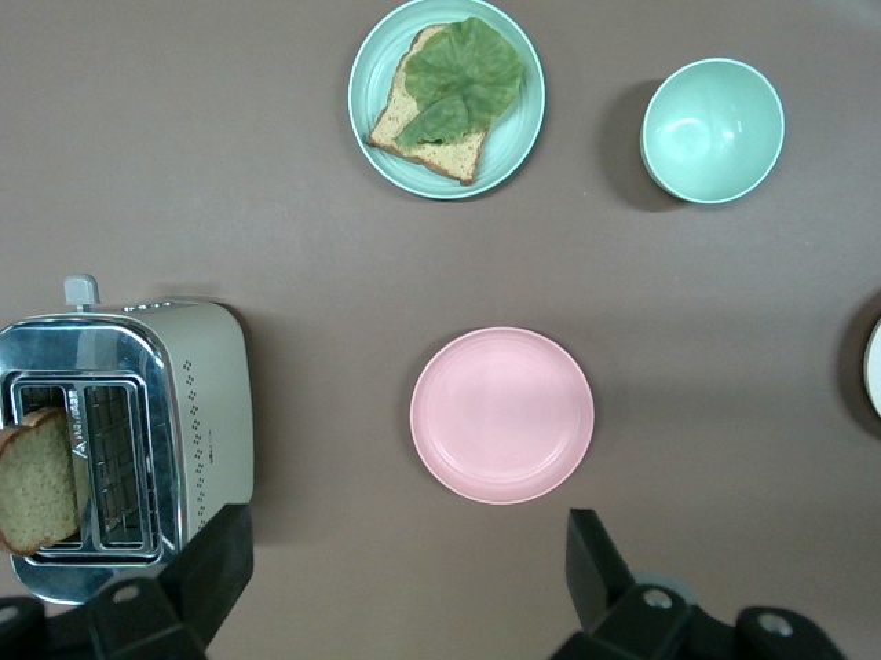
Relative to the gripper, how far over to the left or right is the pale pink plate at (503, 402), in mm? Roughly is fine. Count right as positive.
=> +74
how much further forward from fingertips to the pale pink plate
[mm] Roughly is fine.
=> 427
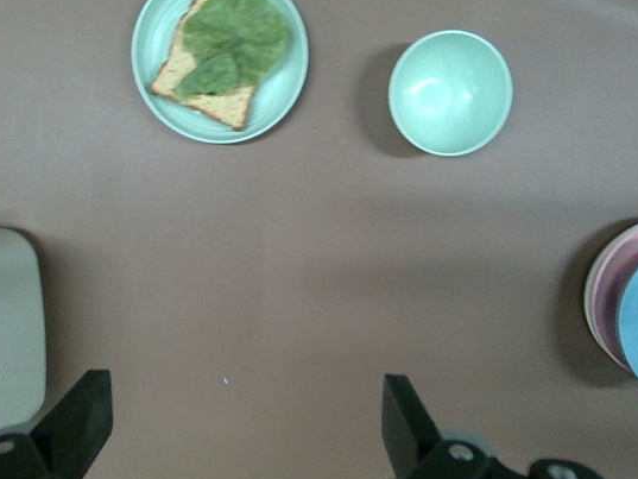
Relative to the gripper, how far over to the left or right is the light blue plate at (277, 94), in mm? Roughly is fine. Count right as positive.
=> +10
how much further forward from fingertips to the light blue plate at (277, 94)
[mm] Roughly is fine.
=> 397
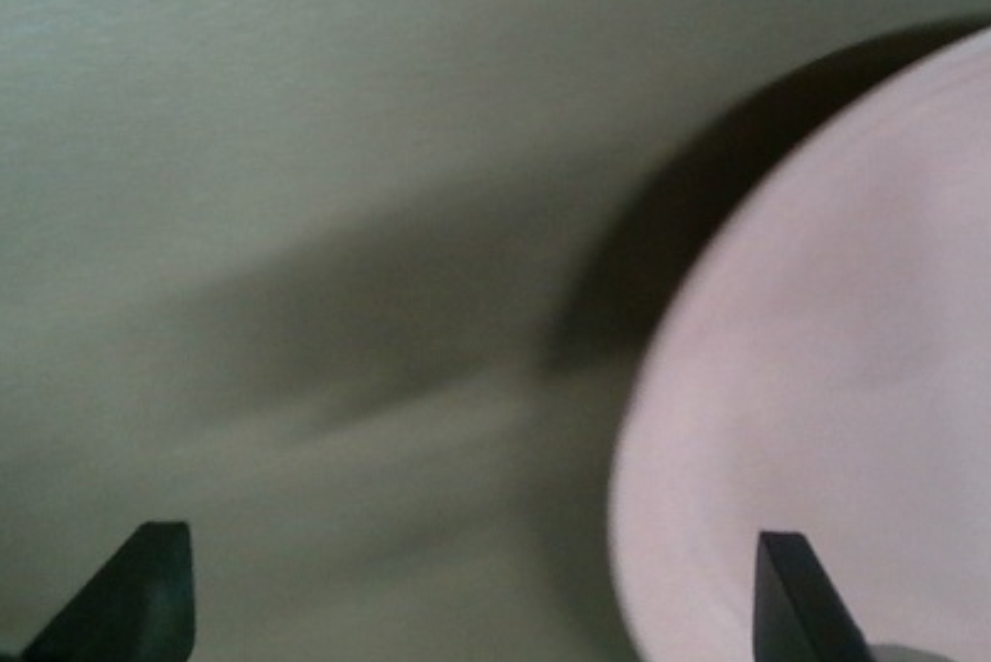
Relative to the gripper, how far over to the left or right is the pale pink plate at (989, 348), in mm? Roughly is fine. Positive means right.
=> +108
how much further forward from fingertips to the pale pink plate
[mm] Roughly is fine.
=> 43
